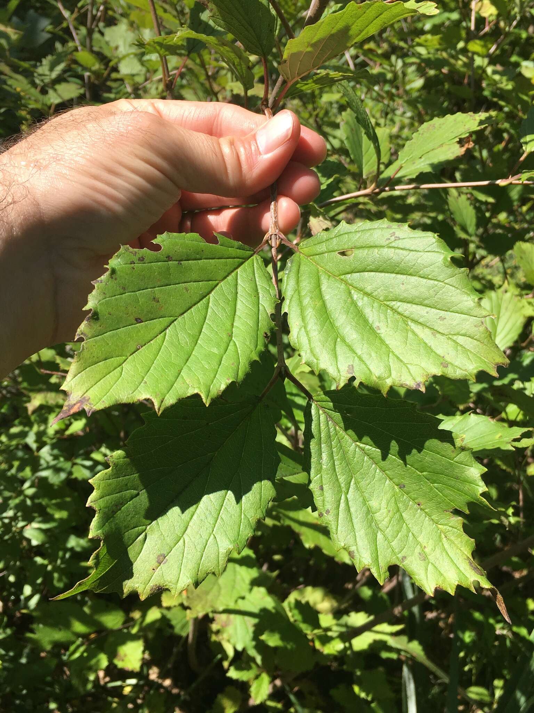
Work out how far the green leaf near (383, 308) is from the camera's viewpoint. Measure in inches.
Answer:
It's 9.6 inches away.
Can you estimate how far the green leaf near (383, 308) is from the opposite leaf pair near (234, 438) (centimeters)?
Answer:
8.4 centimeters
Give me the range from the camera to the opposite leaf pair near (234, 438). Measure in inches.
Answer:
I'd estimate 10.2 inches.
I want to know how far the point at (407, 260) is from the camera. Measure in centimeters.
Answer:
Estimated at 24.6 centimeters.
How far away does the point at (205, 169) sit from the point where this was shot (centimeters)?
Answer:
About 34.7 centimeters from the camera.
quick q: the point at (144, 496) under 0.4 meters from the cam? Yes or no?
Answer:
yes
